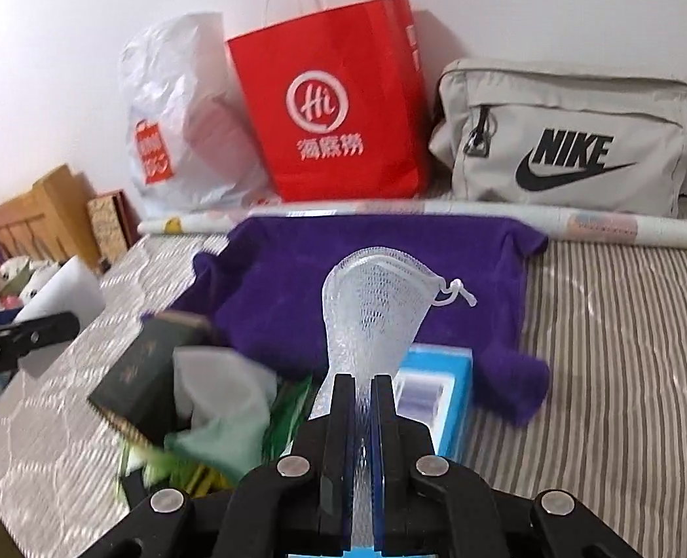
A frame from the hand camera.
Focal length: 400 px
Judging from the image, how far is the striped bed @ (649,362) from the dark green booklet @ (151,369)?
41.8 cm

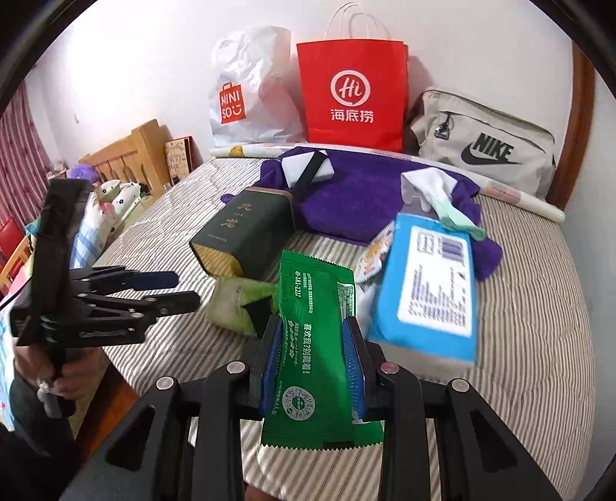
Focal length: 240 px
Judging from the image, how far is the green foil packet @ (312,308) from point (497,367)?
21.6 cm

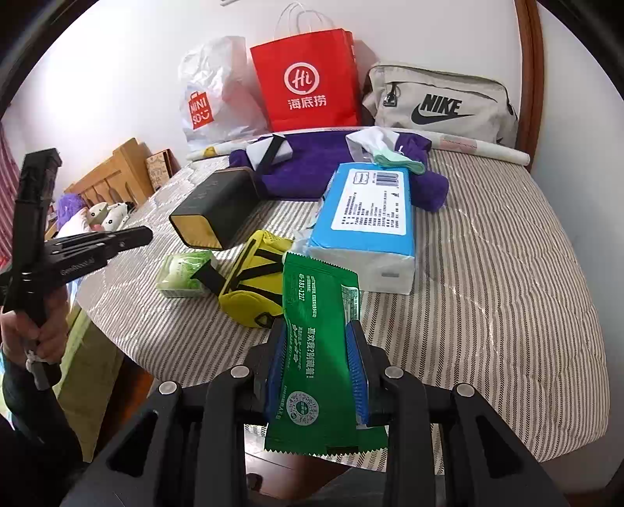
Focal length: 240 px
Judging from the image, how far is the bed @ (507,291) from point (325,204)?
21.7 cm

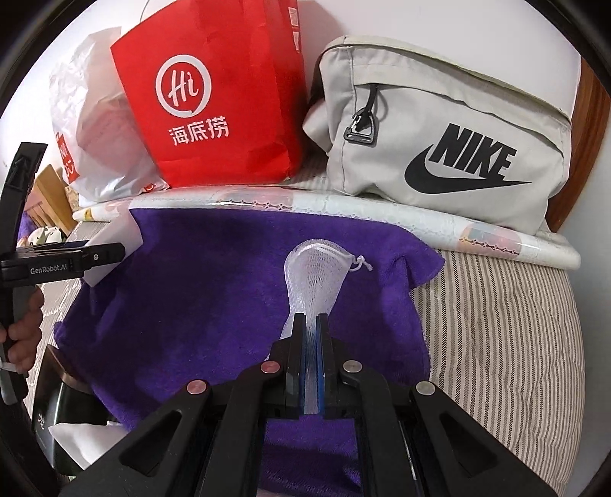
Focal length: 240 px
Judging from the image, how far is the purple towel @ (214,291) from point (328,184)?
19.0 cm

